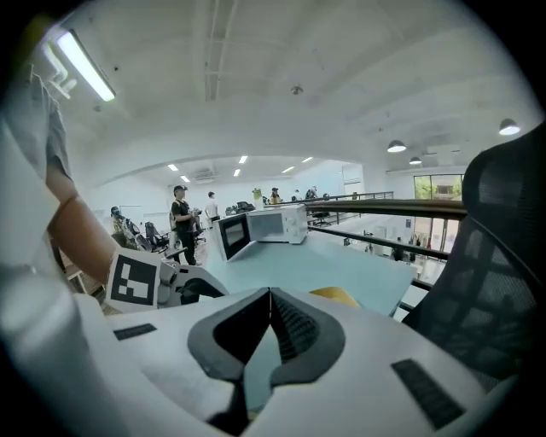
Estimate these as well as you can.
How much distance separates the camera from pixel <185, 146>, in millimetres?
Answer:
I'd say 1964 millimetres.
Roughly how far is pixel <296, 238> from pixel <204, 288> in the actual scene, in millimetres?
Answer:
Roughly 712 millimetres.
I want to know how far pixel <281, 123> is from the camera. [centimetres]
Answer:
Approximately 259.2 centimetres.
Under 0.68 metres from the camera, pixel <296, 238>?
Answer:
no
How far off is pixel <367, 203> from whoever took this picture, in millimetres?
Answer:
Around 657 millimetres.
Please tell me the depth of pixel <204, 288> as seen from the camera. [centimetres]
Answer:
Roughly 20.0 centimetres from the viewpoint.
